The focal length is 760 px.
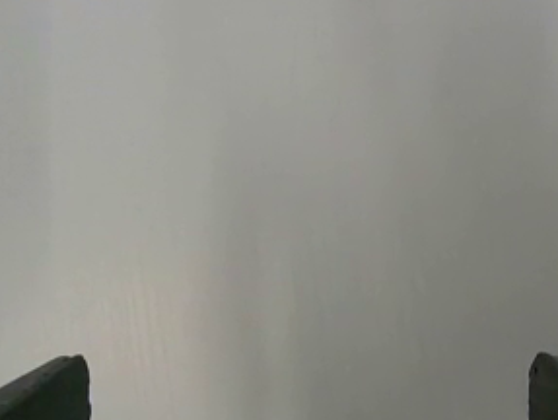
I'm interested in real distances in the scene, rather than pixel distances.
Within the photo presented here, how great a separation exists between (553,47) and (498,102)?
0.025 m

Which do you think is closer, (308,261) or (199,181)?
(308,261)

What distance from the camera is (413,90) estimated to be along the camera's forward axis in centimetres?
27.9

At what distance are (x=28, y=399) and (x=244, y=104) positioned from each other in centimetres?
20.5

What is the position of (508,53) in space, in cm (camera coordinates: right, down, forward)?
(7.9, -5.4, 26.7)

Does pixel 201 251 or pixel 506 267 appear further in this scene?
pixel 201 251

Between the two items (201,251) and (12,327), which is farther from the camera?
(12,327)

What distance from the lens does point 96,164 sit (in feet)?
1.093

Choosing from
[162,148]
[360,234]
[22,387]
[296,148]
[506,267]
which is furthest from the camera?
[162,148]

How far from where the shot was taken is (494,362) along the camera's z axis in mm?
239

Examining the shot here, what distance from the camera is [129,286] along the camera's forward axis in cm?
30.8

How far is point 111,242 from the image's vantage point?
0.318m

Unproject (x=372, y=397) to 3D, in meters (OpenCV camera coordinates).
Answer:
(0.031, 0.063, 0.253)

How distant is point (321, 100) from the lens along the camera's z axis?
0.294m

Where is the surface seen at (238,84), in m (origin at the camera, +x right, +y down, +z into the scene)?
(-0.017, -0.050, 0.313)

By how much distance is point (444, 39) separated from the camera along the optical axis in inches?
10.99

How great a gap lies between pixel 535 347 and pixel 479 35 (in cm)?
11.2

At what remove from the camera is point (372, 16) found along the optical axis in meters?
0.295

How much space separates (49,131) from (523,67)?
8.12 inches

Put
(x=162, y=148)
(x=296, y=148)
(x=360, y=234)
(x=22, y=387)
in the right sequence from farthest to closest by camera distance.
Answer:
1. (x=162, y=148)
2. (x=296, y=148)
3. (x=360, y=234)
4. (x=22, y=387)

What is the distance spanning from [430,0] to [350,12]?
31 millimetres

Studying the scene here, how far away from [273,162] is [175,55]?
71 mm

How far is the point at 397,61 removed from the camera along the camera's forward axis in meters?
0.285
